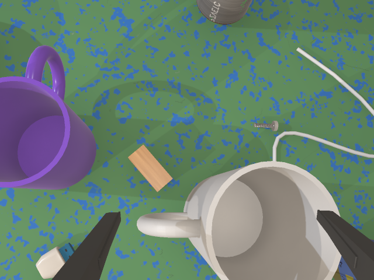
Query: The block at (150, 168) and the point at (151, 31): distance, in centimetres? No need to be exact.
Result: Looks like 14 centimetres.
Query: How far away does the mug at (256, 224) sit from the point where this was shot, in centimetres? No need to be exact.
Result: It's roughly 27 centimetres from the lens.
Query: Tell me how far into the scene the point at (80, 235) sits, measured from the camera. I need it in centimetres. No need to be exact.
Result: Close to 25 centimetres.
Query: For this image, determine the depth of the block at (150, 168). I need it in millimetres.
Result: I'd estimate 247 millimetres.
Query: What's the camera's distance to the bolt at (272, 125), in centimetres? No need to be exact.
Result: Somewhere near 28 centimetres.
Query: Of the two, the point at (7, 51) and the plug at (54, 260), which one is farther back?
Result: The farther one is the point at (7, 51).
